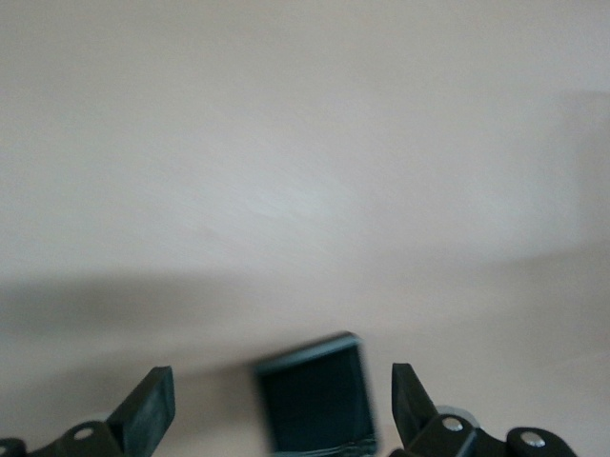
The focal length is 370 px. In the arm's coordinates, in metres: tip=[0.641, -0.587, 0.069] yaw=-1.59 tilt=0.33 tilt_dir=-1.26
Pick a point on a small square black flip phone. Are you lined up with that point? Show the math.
Small square black flip phone: pixel (314, 399)
Going straight down, the gripper lands at: (254, 331)
Gap right in the picture ≈ 0.037 m
Gap up in the picture ≈ -0.046 m
Picture right, in the arm's axes = (cos(yaw), sin(yaw)) = (cos(-1.59), sin(-1.59)) = (-0.019, -1.000)
Picture up, in the arm's axes = (-sin(yaw), cos(yaw)) = (1.000, -0.019)
Move = gap right × picture right + gap up × picture up = 0.037 × (-0.019, -1.000) + (-0.046) × (1.000, -0.019) = (-0.047, -0.036) m
Goal = tip + move = (0.641, -0.587) + (-0.047, -0.036) = (0.594, -0.623) m
Length of the move = √((-0.047)² + (-0.036)²) = 0.059 m
Lined up (within 0.02 m)? 0.059 ≥ 0.02, so no
